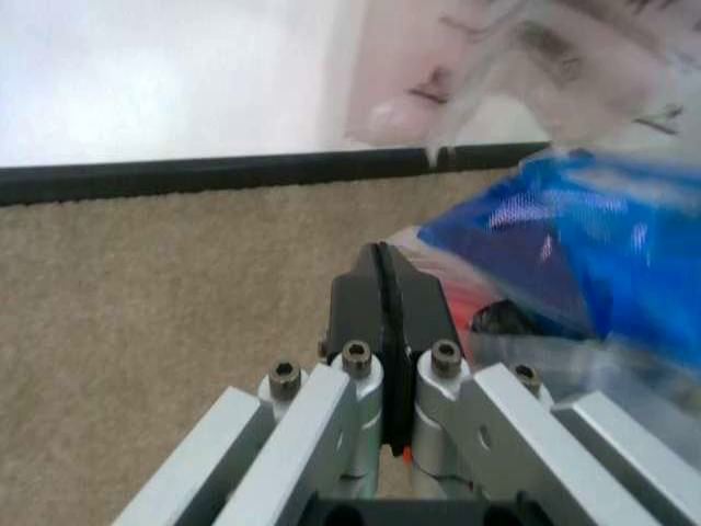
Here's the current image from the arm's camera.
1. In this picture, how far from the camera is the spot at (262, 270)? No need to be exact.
That's 47cm.
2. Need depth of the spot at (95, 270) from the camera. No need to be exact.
41cm, roughly.
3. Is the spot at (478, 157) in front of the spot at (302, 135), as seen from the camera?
No.
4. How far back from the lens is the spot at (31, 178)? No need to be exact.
I'd estimate 38cm.
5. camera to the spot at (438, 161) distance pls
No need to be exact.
56cm from the camera.
